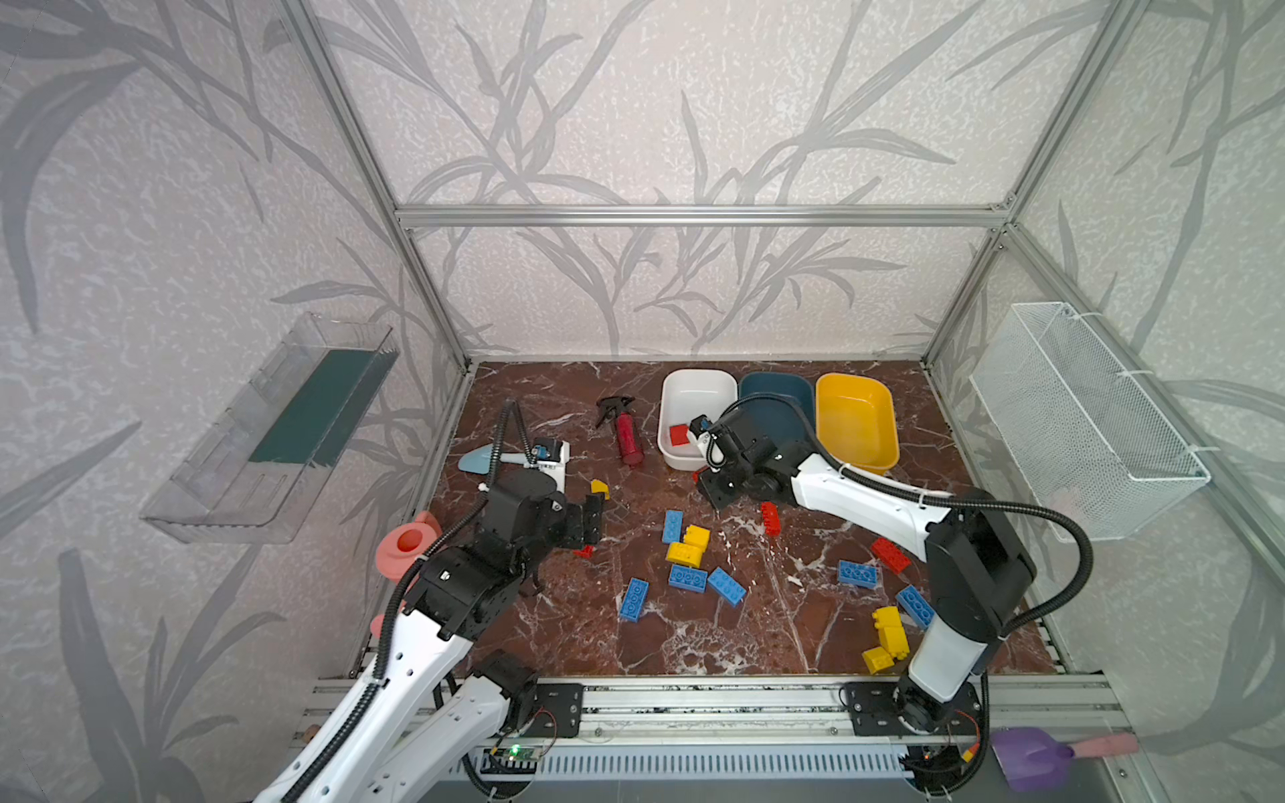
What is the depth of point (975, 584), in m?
0.461
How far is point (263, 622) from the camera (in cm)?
68.2
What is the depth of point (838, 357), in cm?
126.2
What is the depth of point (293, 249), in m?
0.738
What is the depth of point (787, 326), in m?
1.210
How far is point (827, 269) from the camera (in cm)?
108.3
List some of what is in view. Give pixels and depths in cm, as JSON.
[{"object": "yellow curved brick", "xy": [686, 554], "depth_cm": 89.2}, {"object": "yellow square brick", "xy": [695, 534], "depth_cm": 91.1}, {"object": "yellow small brick", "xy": [877, 659], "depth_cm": 77.5}, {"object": "purple toy shovel", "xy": [1029, 759], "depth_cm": 70.2}, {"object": "blue brick upright", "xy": [672, 524], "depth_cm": 95.0}, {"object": "blue brick", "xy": [634, 601], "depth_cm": 83.8}]
